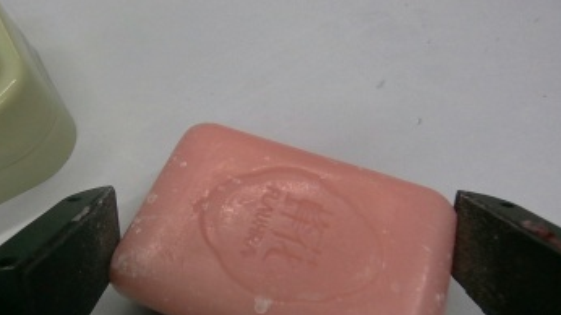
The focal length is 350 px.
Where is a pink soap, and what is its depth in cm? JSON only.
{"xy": [286, 247], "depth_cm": 7.6}
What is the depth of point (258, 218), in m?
0.078
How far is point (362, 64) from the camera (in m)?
0.149
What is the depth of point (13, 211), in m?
0.118
